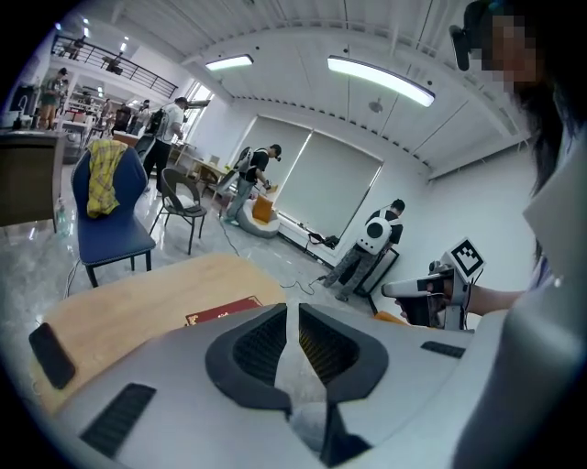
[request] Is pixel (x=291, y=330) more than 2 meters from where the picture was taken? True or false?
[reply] False
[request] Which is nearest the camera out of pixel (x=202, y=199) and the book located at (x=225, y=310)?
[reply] The book located at (x=225, y=310)
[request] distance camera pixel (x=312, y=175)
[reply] 2.89 meters
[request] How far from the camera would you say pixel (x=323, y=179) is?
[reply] 2.83 meters
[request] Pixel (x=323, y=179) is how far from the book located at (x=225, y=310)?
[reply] 2.97 meters
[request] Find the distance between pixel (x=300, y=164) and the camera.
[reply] 2.94 meters
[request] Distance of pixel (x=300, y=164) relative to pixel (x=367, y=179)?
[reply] 1.49 meters
